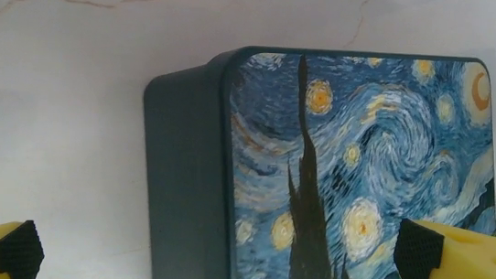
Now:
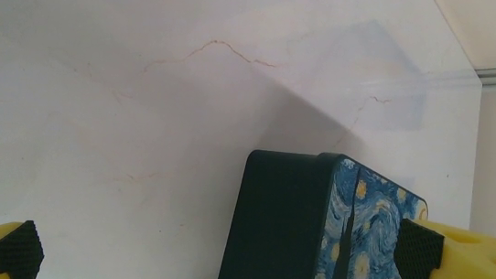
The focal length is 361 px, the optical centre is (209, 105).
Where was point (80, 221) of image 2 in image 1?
out of view
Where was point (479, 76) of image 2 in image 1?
out of view
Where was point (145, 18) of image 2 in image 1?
out of view
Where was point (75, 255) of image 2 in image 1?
out of view
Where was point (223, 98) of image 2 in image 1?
[74, 86]
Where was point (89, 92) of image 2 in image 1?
out of view
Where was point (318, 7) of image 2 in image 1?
out of view
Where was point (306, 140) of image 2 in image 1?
hidden
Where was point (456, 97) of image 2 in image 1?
out of view
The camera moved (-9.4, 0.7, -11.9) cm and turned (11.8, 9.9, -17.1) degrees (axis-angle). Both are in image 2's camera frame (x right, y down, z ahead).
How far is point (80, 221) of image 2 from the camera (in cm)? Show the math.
In image 1: out of view, so can't triangulate
Depth ≈ 19.3 cm
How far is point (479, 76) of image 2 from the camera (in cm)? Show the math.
In image 1: out of view, so can't triangulate
Depth ≈ 78.4 cm
